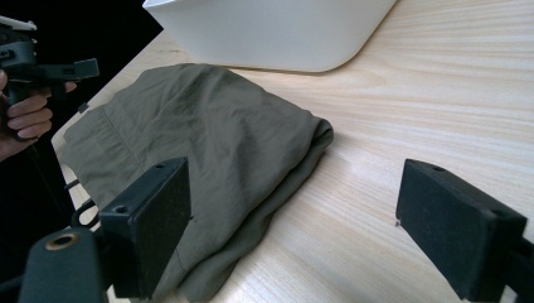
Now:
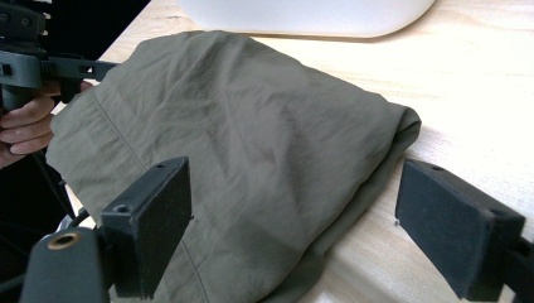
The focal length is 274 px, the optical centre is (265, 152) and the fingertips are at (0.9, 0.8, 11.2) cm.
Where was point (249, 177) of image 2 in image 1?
[216, 170]
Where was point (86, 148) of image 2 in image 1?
[94, 150]
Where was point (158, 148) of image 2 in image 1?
[150, 150]
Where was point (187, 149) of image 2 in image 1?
[172, 151]
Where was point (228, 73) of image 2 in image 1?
[209, 96]
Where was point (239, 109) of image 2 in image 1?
[214, 121]
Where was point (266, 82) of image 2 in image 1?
[233, 102]
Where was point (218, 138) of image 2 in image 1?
[198, 143]
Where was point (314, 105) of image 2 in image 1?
[262, 117]
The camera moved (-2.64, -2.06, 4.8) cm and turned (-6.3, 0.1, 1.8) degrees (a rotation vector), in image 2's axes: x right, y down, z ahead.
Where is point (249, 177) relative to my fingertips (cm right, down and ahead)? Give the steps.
In image 1: (216, 170)
Lens distortion: small
Corrected for the turn = (216, 170) rotated by (6.3, -0.1, -1.8) degrees = (216, 141)
Shift in y = 141 − 177 = -36 px
Pixels from centre = 141 − 152 = -11 px
Depth = (focal length × move down − pixels from centre × move ahead) ÷ shift = (274 × (-2.06) − (-11) × 4.8) ÷ (-36) = (-564.44 − (-52.8)) ÷ (-36) = -511.64 ÷ (-36) = 14.2 cm
Right of the camera = (x − centre x) × depth ÷ focal length = (249 − 265) × 14.2 ÷ 274 = -0.8 cm
Down from the camera = (y − centre y) × depth ÷ focal length = (177 − 152) × 14.2 ÷ 274 = 1.3 cm
Offset = (right, down, depth) − fingertips = (-0.8, 1.3, 14.2) − (0.9, 0.8, 11.2) = (-1.7, 0.5, 3.0) cm
Would closing now pinch that exact spot? no
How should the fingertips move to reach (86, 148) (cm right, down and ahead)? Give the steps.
In image 1: (94, 150)
Lens distortion: small
Corrected for the turn = (94, 150) rotated by (6.3, -0.1, -1.8) degrees = (92, 125)
Shift in y = 125 − 148 = -23 px
Pixels from centre = 125 − 152 = -27 px
Depth = (focal length × move down − pixels from centre × move ahead) ÷ shift = (274 × (-2.06) − (-27) × 4.8) ÷ (-23) = (-564.44 − (-129.6)) ÷ (-23) = -434.84 ÷ (-23) = 18.9 cm
Right of the camera ≈ -12.5 cm
Down from the camera ≈ -0.3 cm
Offset = (right, down, depth) − fingertips = (-12.5, -0.3, 18.9) − (0.9, 0.8, 11.2) = (-13.4, -1.1, 7.7) cm
Would closing now pinch that exact spot? no
